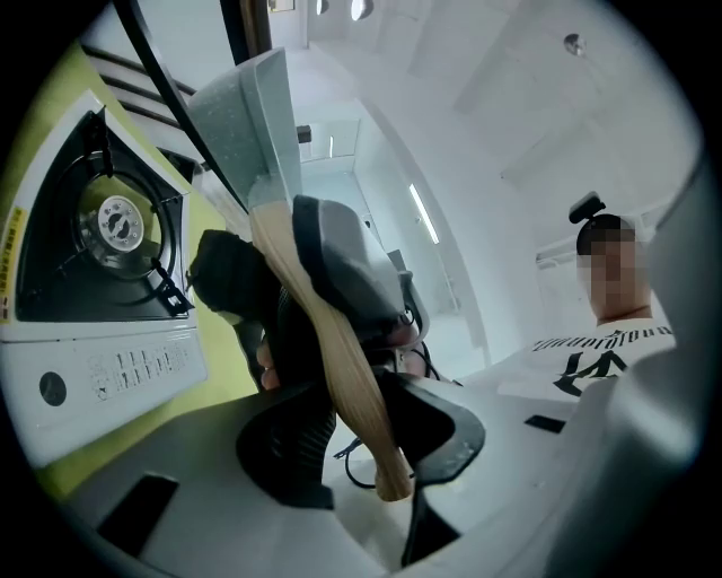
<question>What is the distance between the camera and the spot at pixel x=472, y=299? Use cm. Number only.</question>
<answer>136.2</answer>
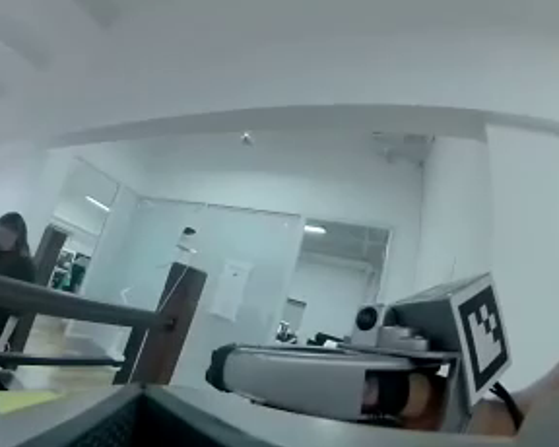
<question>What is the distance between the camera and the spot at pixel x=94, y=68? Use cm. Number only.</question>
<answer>226.2</answer>
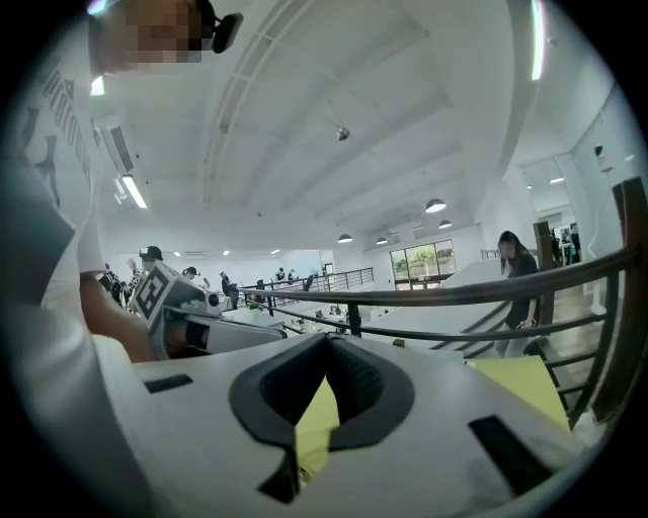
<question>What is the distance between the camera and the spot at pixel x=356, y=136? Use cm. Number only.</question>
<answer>253.4</answer>
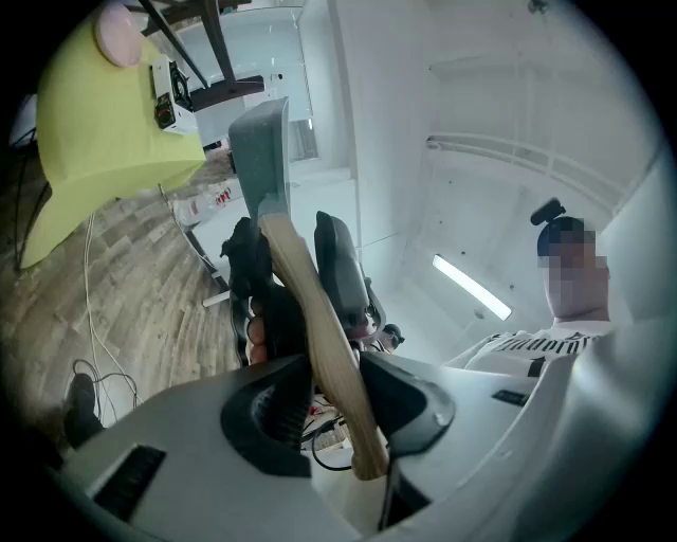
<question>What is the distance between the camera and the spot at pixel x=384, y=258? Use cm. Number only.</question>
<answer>300.0</answer>
